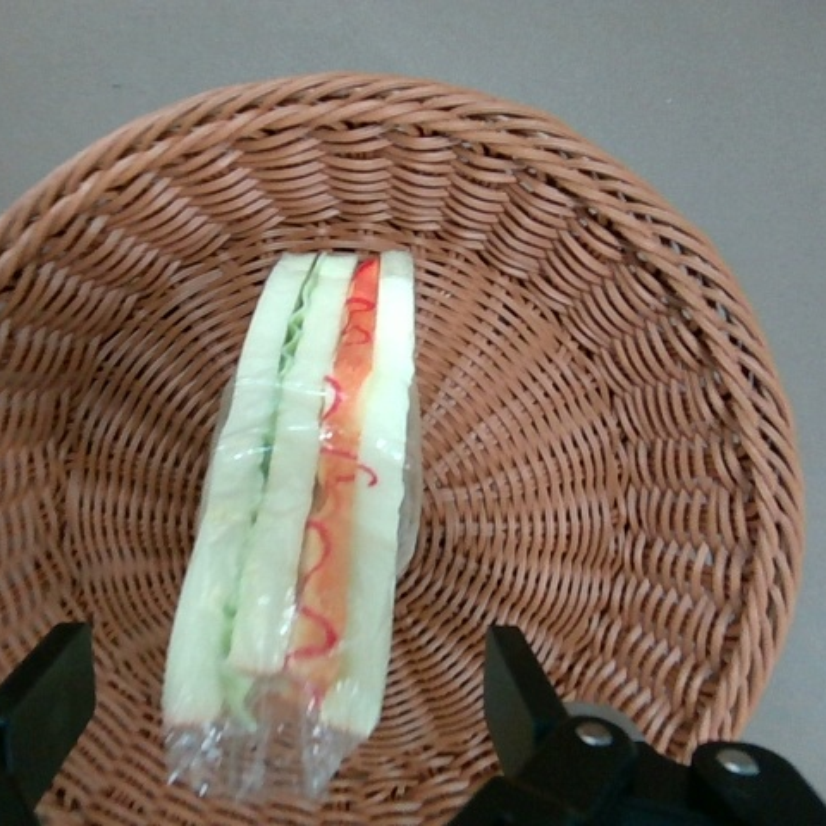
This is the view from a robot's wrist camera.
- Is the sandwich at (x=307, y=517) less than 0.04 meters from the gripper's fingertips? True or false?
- true
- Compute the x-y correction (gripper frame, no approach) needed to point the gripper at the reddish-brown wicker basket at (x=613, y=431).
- right by 0.113 meters; up by 0.035 meters
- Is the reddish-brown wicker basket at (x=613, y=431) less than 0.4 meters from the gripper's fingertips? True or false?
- true
